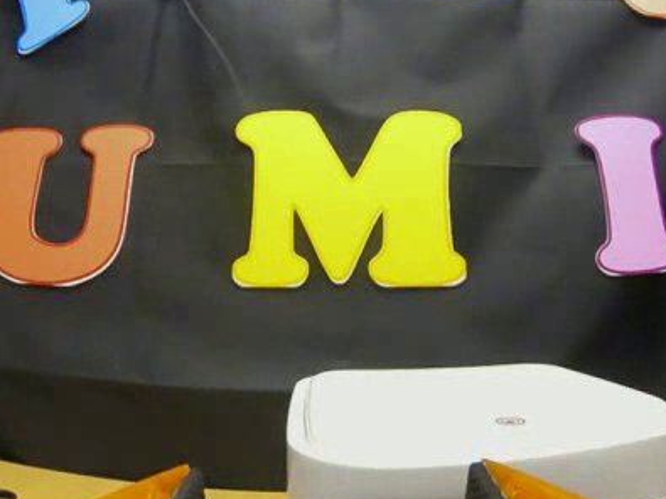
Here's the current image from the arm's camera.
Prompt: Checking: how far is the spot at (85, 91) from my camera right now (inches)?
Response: 31.8

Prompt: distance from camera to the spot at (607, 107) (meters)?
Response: 0.795

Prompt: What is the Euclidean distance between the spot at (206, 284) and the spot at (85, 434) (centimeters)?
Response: 32.1

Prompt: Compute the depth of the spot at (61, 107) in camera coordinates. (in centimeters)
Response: 80.0

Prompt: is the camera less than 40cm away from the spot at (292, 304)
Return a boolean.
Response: False

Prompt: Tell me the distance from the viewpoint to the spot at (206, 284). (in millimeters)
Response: 757

